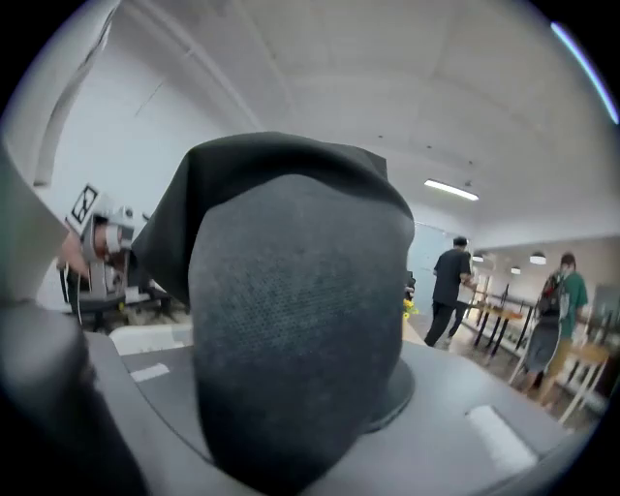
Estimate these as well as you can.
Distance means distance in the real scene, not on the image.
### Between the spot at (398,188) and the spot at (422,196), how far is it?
Approximately 0.69 m.

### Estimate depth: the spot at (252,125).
Approximately 1.75 m.

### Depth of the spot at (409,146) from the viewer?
Approximately 2.39 m.

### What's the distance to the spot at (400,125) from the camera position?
Approximately 1.97 m.

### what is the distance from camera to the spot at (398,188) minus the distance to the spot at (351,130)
Approximately 0.85 m.

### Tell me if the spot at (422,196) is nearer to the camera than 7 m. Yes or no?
Yes.

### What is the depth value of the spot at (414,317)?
Approximately 3.08 m.

